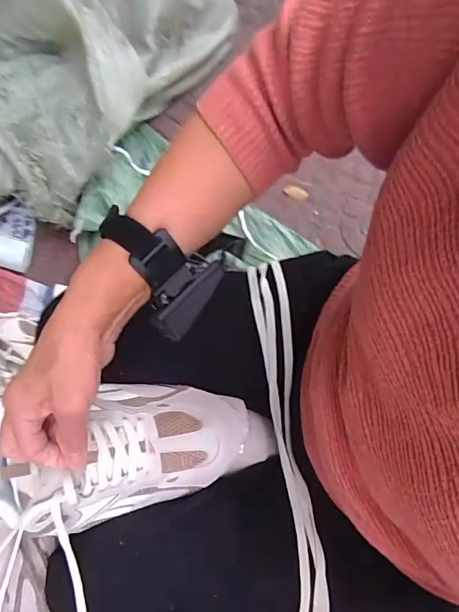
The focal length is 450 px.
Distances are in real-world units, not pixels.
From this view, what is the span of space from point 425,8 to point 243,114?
12.1 centimetres

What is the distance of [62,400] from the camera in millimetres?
293

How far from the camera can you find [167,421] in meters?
0.408

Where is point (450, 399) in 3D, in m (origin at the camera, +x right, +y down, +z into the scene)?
(0.104, 0.050, 0.215)

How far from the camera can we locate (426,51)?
0.246 m

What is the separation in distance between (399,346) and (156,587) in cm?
29.0

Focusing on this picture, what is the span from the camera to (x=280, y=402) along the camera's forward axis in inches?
17.52

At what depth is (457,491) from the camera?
0.688 feet

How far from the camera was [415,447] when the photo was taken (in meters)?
0.239

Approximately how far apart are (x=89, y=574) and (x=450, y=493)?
312 millimetres

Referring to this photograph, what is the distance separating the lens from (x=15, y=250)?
83.1cm

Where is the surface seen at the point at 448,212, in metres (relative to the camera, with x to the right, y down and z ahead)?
(0.103, -0.036, 0.234)

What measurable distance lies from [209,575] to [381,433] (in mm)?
213

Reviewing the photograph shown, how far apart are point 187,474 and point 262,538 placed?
91 mm

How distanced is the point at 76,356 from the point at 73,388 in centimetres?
2.3

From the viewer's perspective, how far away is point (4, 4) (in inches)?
28.82

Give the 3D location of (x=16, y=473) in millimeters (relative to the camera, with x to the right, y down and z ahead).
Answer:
(-184, 152, 357)

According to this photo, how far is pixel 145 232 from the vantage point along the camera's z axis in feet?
1.082
